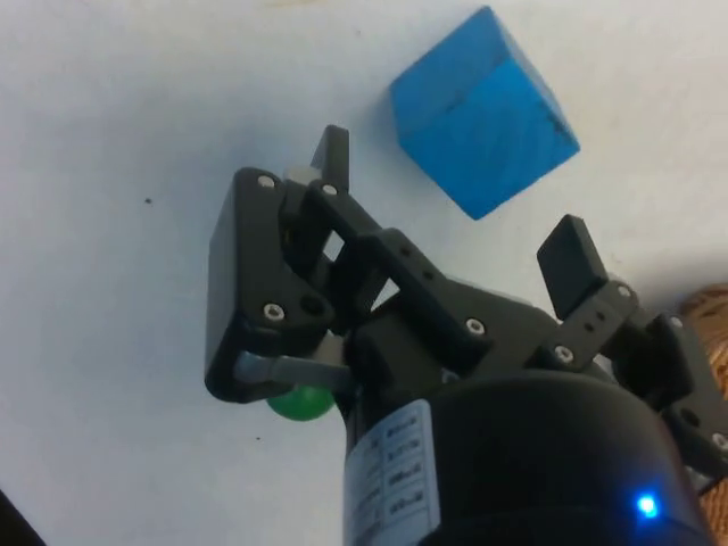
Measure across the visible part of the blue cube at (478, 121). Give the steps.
True size ≈ 6.7 cm
Opposite edges: (428, 53), (526, 187)
Size in pixels = √((526 - 428)² + (187 - 53)²) = 166 px
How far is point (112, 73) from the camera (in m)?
0.281
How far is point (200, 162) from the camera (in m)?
0.310
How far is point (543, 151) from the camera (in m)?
0.254
